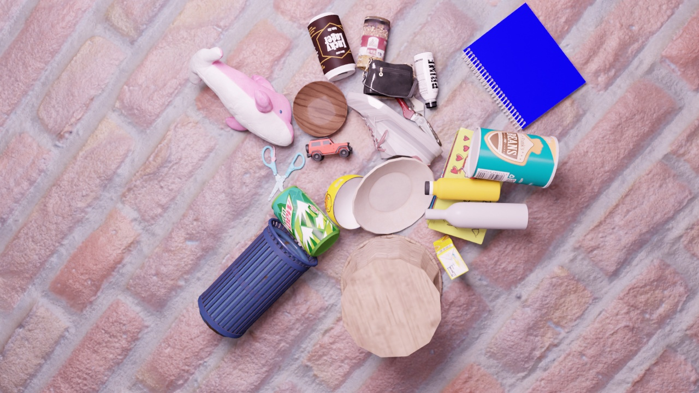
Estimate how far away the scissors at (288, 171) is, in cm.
112.5
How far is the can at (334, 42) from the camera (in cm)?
106.5
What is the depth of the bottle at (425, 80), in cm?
106.7
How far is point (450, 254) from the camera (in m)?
1.018
